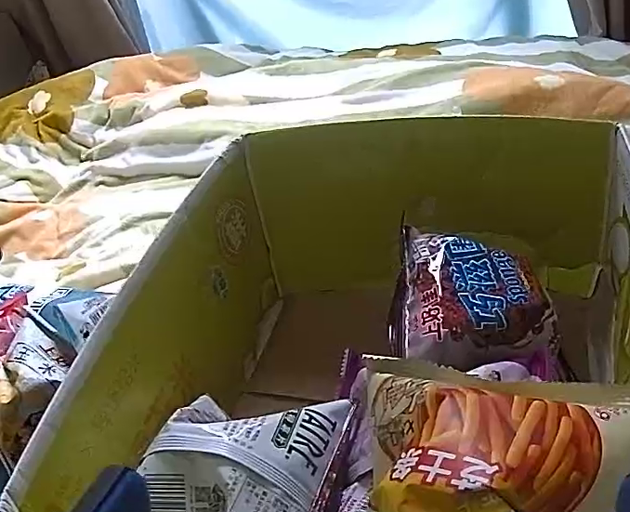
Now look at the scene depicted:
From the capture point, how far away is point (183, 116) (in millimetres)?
1074

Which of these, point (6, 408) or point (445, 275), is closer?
point (445, 275)

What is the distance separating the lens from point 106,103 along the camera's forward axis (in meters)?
1.212

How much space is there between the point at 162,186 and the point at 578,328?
80.3cm

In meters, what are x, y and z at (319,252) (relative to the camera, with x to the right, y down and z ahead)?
(0.003, -0.002, 0.376)

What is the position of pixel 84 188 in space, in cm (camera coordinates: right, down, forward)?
(-46.2, -14.1, 107.1)

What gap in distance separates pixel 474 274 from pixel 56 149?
1138 millimetres

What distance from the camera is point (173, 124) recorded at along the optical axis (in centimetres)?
106.2

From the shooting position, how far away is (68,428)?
0.700 feet

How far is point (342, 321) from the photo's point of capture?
36.5 cm

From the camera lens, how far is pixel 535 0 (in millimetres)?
1217

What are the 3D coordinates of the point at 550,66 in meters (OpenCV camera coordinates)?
(0.412, -0.350, 0.924)

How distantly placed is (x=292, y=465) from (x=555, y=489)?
91mm

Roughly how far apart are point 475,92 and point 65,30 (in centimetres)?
120.5

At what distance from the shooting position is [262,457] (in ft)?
0.625

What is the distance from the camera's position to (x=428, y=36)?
1.352m

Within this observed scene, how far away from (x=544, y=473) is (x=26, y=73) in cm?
176.5

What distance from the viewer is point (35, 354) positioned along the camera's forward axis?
1.107ft

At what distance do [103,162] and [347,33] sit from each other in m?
0.708

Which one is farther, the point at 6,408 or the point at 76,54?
the point at 76,54

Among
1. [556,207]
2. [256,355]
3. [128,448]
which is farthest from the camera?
[256,355]

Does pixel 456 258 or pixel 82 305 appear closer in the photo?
pixel 456 258

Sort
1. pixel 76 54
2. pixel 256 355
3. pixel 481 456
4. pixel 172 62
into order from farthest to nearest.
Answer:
pixel 76 54 > pixel 172 62 > pixel 256 355 > pixel 481 456
